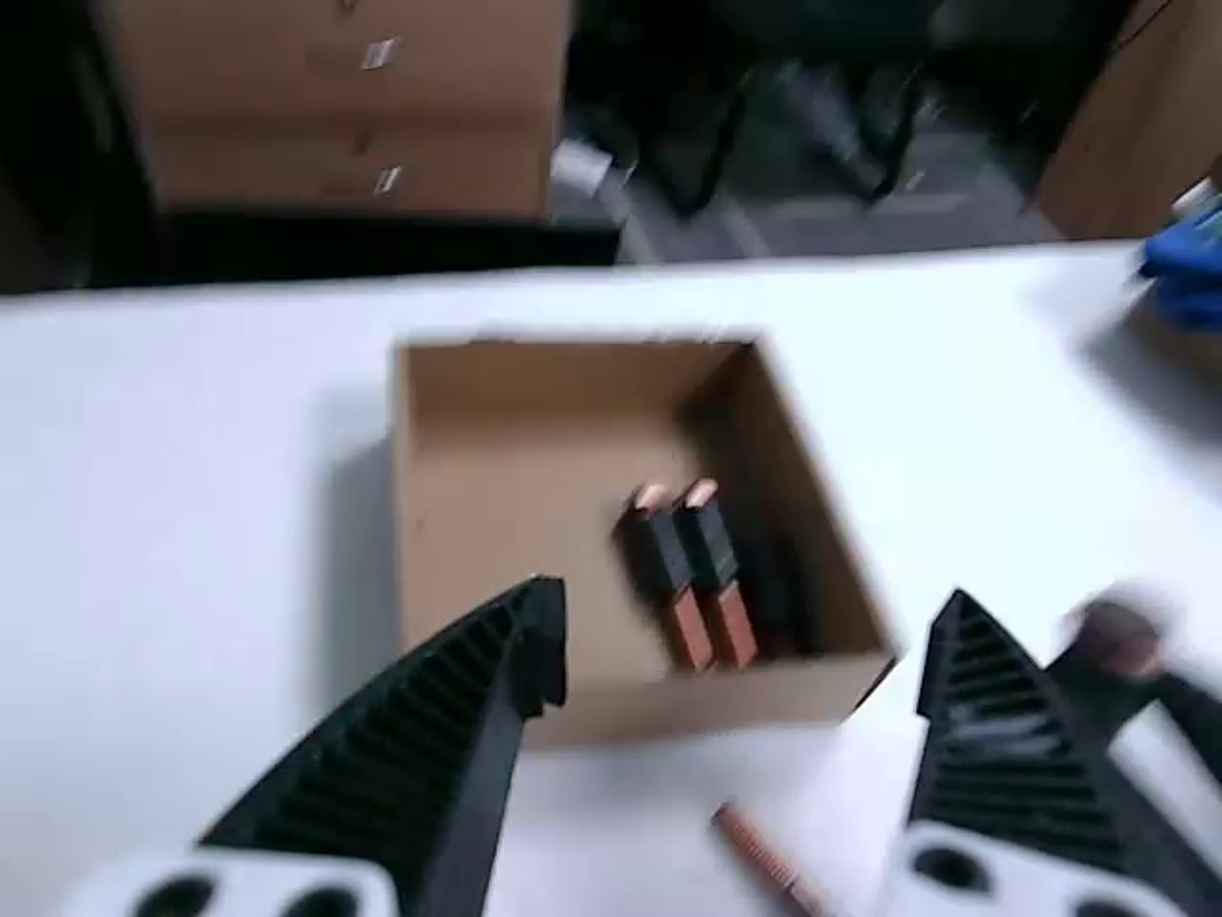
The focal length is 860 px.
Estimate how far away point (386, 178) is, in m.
0.988
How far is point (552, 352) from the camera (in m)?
0.330
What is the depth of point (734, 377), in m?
0.356
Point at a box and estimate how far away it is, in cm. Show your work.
Location: (524, 440)
Edge pixels: (628, 343), (651, 734)
Apparent size = √((651 − 628)² + (734 − 343)²) = 392 px
Real size ≈ 14.5 cm
Distance from the camera = focal length × real size ÷ apparent size = 860 × 14.5 ÷ 392 = 31.8 cm
